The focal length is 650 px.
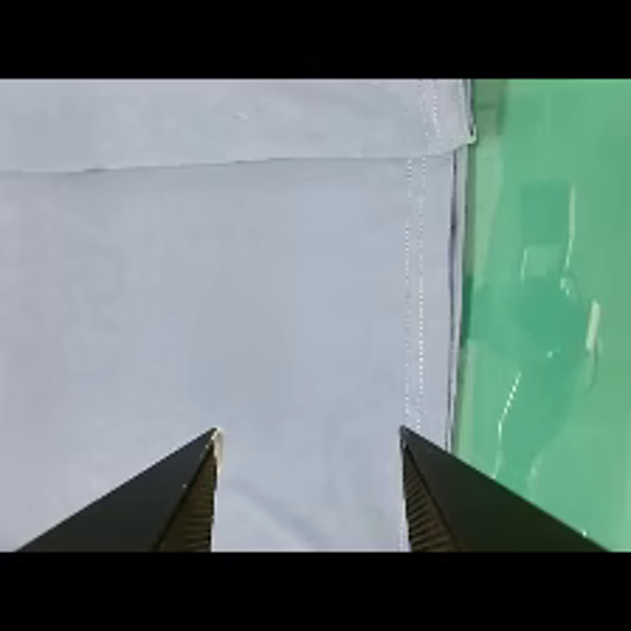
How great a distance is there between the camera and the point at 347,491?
1.110 feet

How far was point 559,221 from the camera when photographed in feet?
0.921

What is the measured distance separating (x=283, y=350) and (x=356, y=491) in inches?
3.27

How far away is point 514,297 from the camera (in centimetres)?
29.3

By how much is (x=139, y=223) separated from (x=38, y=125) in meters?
0.079

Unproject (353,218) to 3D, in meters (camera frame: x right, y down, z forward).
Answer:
(0.038, -0.063, 0.309)

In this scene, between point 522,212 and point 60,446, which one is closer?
point 522,212

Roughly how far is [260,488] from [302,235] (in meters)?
0.140

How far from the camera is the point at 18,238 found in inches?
14.62

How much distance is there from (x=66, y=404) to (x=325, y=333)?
0.546 feet

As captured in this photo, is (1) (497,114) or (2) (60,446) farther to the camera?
(2) (60,446)

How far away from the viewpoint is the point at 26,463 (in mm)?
404

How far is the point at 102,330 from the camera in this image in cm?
36.7

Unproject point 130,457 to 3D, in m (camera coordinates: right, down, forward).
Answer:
(-0.084, 0.063, 0.378)

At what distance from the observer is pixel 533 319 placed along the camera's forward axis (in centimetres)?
29.2

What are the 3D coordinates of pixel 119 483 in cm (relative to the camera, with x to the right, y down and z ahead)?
(-9.2, 7.9, 38.4)

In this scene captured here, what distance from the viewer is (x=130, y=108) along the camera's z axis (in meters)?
0.333

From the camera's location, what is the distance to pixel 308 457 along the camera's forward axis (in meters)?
0.342

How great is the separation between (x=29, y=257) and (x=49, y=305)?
0.097ft
